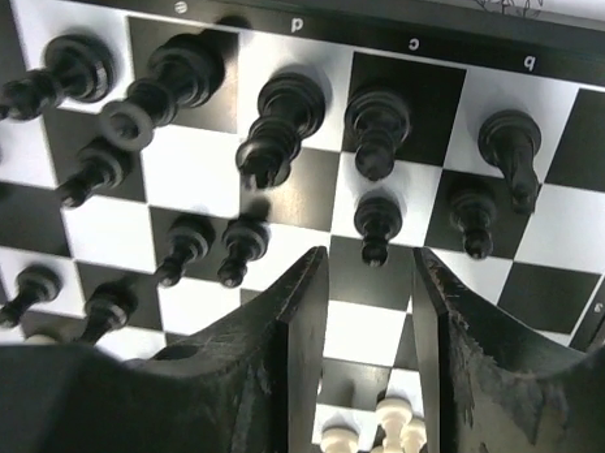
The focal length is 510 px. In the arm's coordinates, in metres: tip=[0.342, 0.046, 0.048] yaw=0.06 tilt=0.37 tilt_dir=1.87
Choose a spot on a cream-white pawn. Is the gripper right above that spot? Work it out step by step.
Cream-white pawn: at (394, 411)
Spot straight below the gripper: (367, 255)
Error right in the picture: about 0.008 m
Error up in the picture: about -0.096 m
Picture right, in the arm's axes = (cos(yaw), sin(yaw)) = (cos(0.06), sin(0.06)) = (0.998, 0.060)
Picture up, in the arm's axes = (-sin(yaw), cos(yaw)) = (-0.060, 0.998)
Move = error right * picture right + error up * picture up = 0.008 * (0.998, 0.060) + (-0.096) * (-0.060, 0.998) = (0.014, -0.095) m
Goal = tip + move = (0.342, 0.046) + (0.014, -0.095) = (0.356, -0.049) m
Distance to move = sqrt(0.014^2 + (-0.095)^2) = 0.096 m
Lined up (within 0.02 m)? 0.096 >= 0.02, so no
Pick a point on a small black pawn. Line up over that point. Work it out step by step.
Small black pawn: at (38, 283)
Spot straight below the gripper: (367, 255)
Error right in the picture: about -0.125 m
Error up in the picture: about -0.030 m
Picture right, in the arm's axes = (cos(yaw), sin(yaw)) = (cos(0.06), sin(0.06)) = (0.998, 0.060)
Picture up, in the arm's axes = (-sin(yaw), cos(yaw)) = (-0.060, 0.998)
Move = error right * picture right + error up * picture up = -0.125 * (0.998, 0.060) + (-0.030) * (-0.060, 0.998) = (-0.123, -0.037) m
Goal = tip + move = (0.342, 0.046) + (-0.123, -0.037) = (0.219, 0.009) m
Distance to move = sqrt((-0.123)^2 + (-0.037)^2) = 0.128 m
Lined up already (within 0.02 m)? 0.128 >= 0.02, so no
